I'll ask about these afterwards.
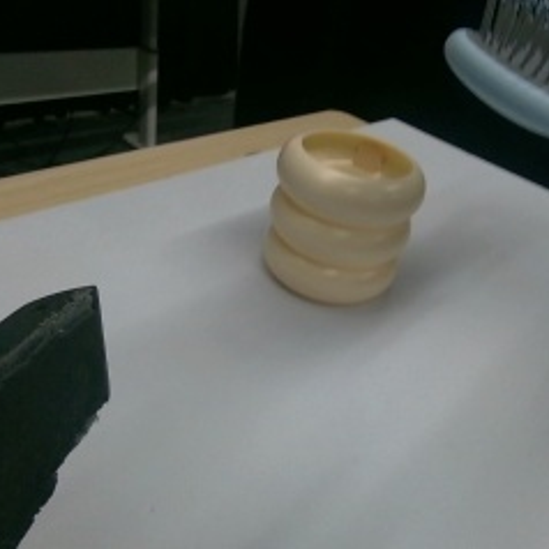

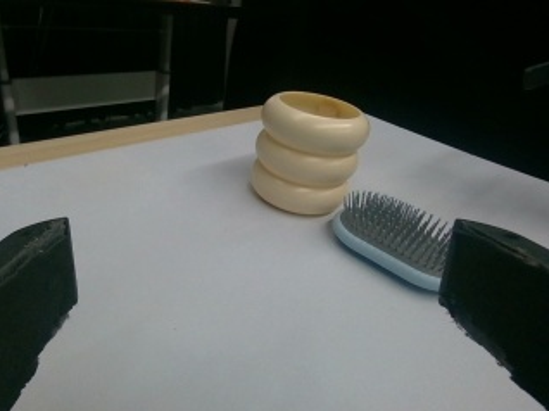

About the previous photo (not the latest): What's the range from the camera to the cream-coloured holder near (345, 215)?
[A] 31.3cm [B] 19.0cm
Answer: [A] 31.3cm
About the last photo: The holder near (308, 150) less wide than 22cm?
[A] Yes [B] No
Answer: [A] Yes
